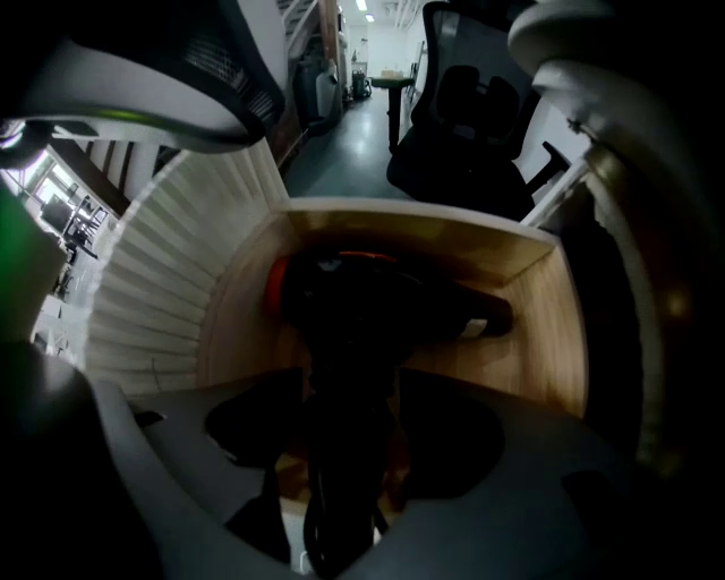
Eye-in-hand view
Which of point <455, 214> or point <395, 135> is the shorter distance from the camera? point <455, 214>
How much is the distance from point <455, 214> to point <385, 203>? 2.0 in
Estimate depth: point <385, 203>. 4.3 in
